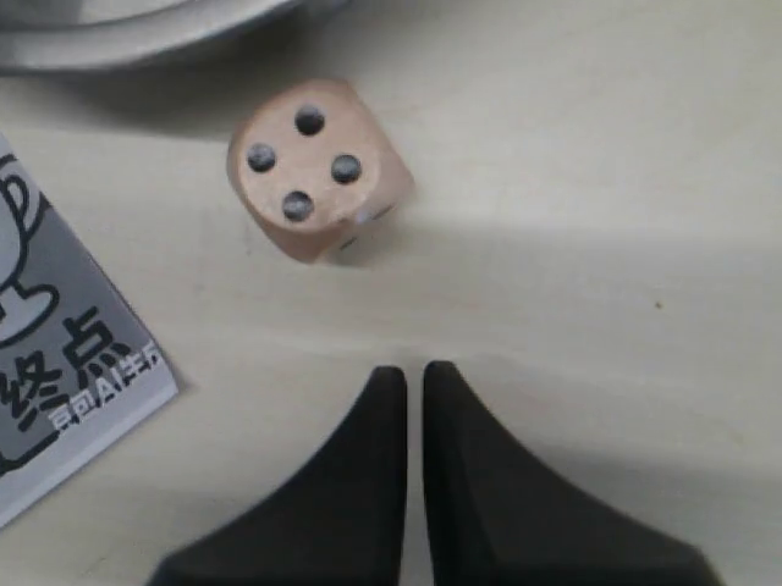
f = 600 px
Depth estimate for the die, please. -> About 11.2 centimetres.
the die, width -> About 3.0 centimetres.
